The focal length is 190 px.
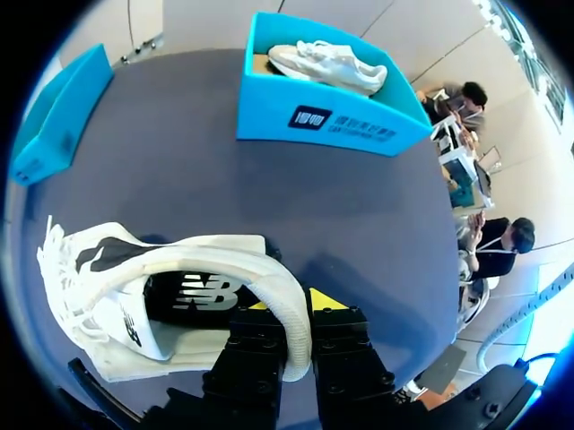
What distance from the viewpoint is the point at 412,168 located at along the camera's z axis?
44.3cm

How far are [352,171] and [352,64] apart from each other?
244 mm

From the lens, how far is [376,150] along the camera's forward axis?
0.377 meters

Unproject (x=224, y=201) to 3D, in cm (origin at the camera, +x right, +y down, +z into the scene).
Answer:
(-11.2, -2.9, 26.7)

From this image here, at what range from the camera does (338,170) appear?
34.8 cm

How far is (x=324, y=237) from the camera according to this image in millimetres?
312

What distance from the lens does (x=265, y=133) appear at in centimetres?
28.9

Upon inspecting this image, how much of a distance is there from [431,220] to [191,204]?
56.5 centimetres

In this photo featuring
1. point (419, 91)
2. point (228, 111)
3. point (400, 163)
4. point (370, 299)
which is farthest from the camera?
point (419, 91)

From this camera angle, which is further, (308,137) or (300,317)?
(308,137)

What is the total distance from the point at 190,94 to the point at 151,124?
101 millimetres

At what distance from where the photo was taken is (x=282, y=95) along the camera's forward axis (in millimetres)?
203

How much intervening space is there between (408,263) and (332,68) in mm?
469

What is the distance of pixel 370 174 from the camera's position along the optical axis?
1.238ft

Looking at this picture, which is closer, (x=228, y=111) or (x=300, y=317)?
(x=300, y=317)

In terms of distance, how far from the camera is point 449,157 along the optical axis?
0.922m

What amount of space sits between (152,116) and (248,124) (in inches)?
8.25

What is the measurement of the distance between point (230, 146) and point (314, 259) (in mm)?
233

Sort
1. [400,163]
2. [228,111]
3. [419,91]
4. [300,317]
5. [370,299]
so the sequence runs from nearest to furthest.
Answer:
[300,317] → [228,111] → [370,299] → [400,163] → [419,91]

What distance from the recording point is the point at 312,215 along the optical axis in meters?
0.312

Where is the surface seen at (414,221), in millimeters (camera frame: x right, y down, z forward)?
(284, 3, 405)

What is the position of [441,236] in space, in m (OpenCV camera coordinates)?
(0.424, 0.049, 0.448)

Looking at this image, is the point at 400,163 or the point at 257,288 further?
the point at 400,163
